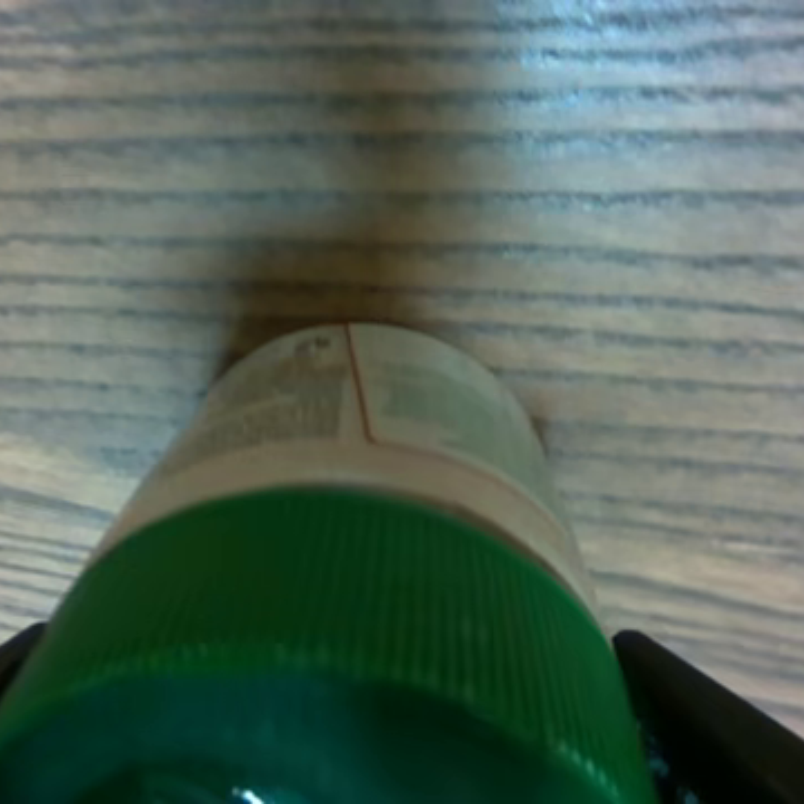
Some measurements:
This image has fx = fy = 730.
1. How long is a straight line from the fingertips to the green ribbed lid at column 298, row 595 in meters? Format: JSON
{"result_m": 0.038}
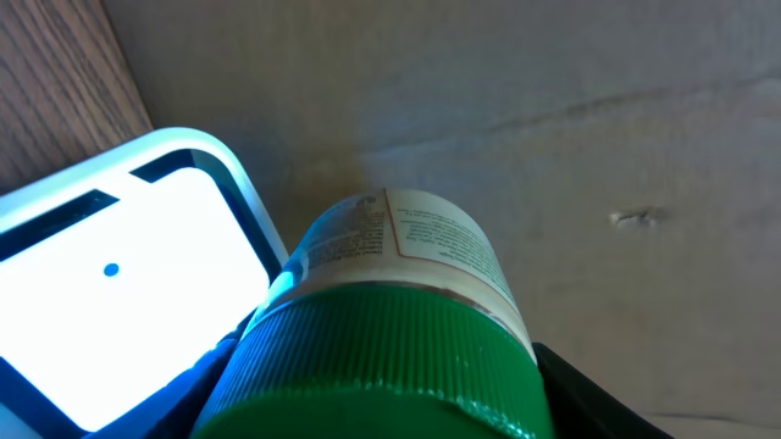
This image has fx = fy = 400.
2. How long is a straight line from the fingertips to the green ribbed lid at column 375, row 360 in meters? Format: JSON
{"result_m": 0.037}
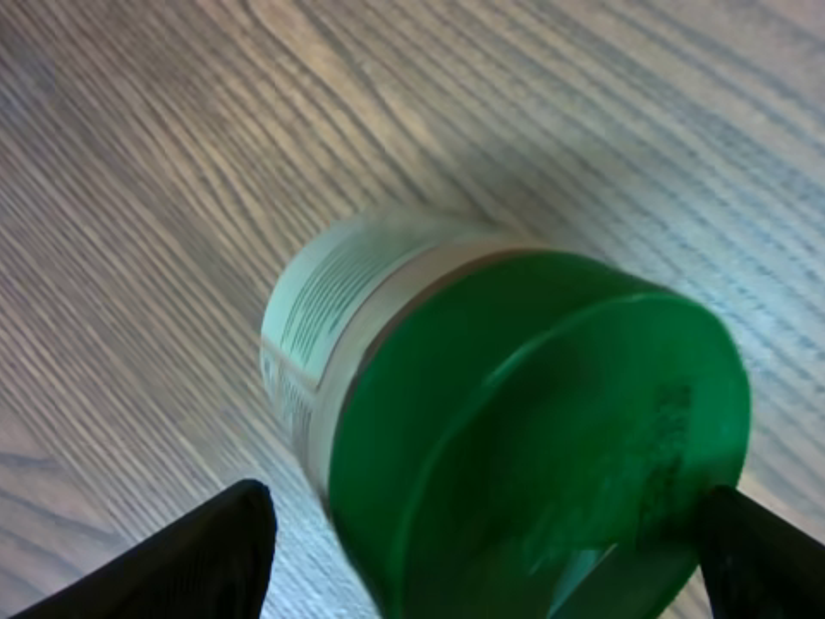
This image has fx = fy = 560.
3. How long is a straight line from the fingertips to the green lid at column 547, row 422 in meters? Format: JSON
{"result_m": 0.030}
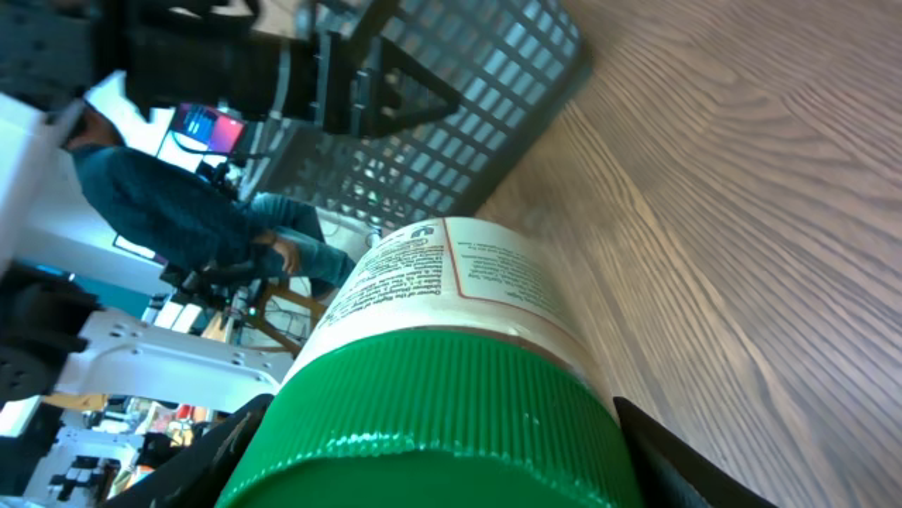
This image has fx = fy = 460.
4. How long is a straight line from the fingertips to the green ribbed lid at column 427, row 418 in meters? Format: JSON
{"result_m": 0.036}
